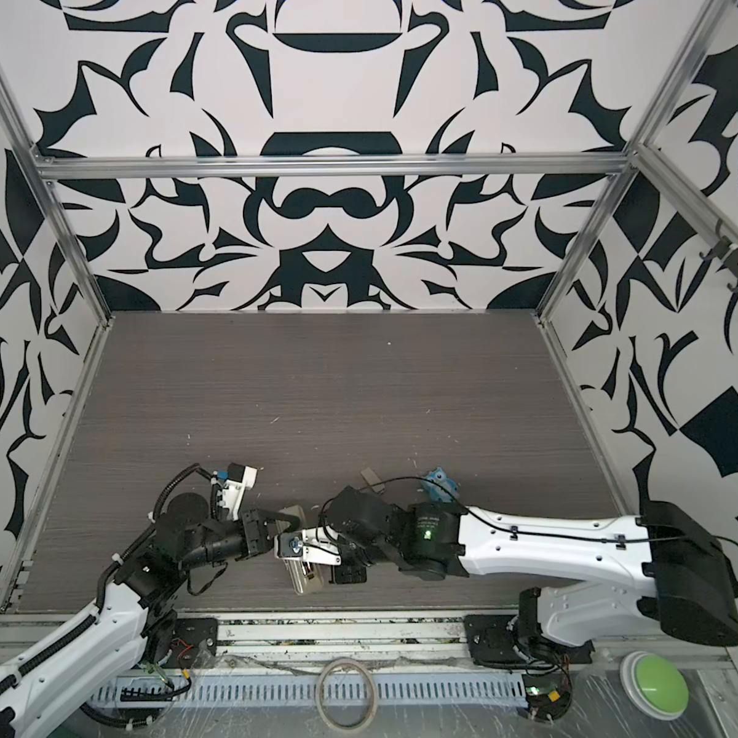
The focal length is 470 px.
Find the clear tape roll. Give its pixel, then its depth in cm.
(374, 696), 69.4 cm
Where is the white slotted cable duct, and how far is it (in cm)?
(462, 688), 72.1 cm
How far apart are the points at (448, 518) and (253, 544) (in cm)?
29.0
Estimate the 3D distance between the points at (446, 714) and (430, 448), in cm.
45.5
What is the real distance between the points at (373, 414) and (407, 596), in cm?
36.9
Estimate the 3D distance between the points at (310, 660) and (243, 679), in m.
0.11
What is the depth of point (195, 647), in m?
0.74
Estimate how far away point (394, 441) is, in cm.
99.2
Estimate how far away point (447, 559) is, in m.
0.53
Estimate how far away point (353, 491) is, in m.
0.58
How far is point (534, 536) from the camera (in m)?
0.49
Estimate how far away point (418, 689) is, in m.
0.72
